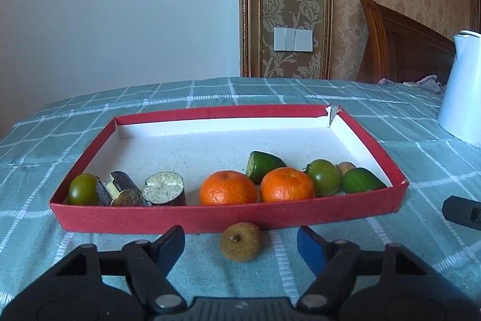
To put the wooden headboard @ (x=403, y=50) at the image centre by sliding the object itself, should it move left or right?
Left.
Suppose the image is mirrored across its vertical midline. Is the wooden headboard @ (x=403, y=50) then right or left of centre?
Left.
